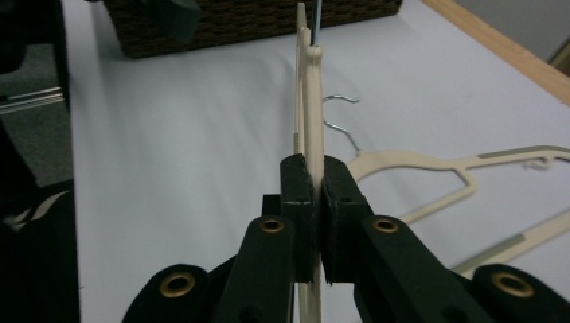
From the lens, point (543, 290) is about 0.053 meters away.
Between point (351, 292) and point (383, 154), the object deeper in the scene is point (383, 154).
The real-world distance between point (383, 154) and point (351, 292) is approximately 0.128 meters.
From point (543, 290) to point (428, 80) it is 0.334 meters.
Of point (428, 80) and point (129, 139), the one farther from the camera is point (428, 80).
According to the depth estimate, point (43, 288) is 0.263 meters from the camera.
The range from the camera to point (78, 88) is 0.299 meters.
